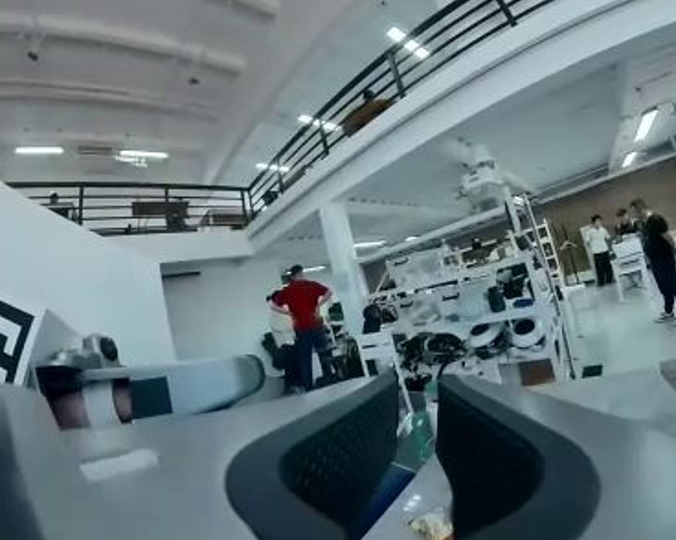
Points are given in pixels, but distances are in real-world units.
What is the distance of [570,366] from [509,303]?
90.7cm

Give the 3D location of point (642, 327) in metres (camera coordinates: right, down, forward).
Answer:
(3.616, 0.857, 2.103)

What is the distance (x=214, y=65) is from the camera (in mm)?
4789

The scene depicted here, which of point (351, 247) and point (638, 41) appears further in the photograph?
point (351, 247)

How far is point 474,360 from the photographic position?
2.147m

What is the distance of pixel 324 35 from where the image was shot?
327.7 centimetres

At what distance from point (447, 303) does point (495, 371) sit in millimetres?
869

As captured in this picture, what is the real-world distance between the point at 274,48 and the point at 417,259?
15.047 ft

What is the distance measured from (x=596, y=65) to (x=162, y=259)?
580.2 cm

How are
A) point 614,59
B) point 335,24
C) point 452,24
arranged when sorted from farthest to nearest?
point 335,24 > point 452,24 > point 614,59

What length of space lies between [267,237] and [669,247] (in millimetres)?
5729

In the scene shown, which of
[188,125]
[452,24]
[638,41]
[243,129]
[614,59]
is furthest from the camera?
[188,125]

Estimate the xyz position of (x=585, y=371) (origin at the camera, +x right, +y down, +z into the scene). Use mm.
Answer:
(1977, 936, 1675)

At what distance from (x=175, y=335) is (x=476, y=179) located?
5.705 m

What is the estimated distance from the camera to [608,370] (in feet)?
5.998

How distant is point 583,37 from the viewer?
1.004 m

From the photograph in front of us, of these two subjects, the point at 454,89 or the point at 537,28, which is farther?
the point at 454,89

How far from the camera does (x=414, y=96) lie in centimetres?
207.2

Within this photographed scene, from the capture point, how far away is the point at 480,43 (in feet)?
5.846

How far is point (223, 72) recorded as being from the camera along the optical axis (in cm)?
509.2

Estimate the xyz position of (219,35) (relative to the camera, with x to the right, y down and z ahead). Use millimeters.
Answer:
(-2538, -4243, 4310)

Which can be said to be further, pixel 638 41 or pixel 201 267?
pixel 201 267

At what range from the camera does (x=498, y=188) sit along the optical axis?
6.315 feet
